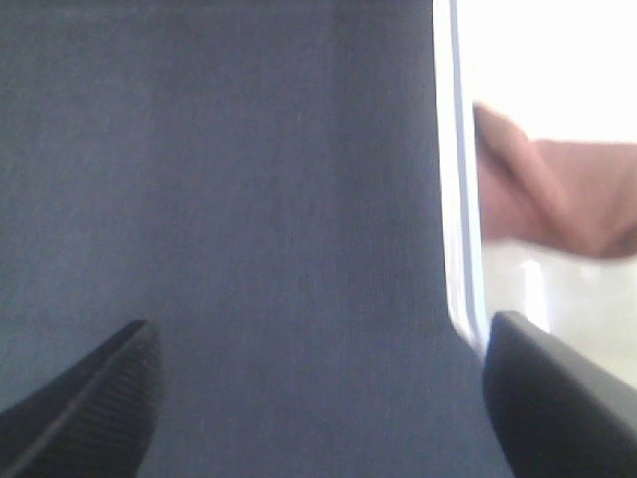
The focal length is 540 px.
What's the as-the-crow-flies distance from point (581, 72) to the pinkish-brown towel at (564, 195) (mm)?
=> Approx. 104 mm
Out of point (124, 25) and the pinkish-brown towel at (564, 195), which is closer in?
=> The pinkish-brown towel at (564, 195)
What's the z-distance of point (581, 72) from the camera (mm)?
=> Approx. 438 mm
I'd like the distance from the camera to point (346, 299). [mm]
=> Approx. 439 mm
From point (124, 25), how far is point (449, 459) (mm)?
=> Approx. 456 mm
